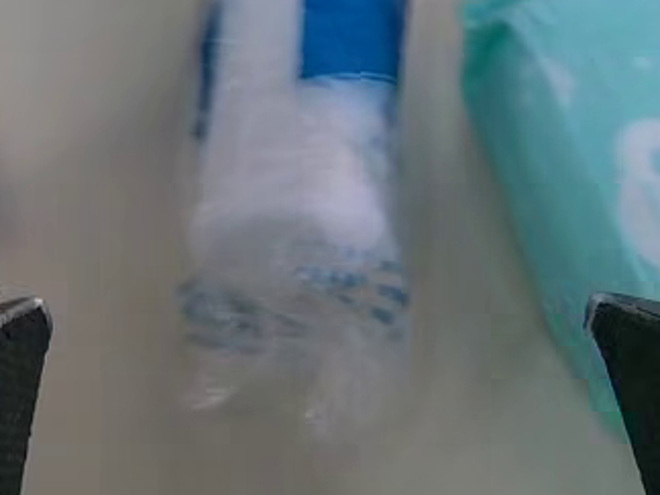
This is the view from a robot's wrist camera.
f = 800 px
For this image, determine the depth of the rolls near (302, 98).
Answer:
13.2cm.
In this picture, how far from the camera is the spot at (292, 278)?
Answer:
12.8cm.
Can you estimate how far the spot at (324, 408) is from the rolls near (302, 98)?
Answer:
5.1cm.
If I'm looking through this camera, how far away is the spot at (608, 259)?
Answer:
12.8cm.
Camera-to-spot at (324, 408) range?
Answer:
13.2cm.
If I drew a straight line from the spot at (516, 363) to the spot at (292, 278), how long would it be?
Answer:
4.2cm.
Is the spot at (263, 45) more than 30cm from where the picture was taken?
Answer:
Nope.
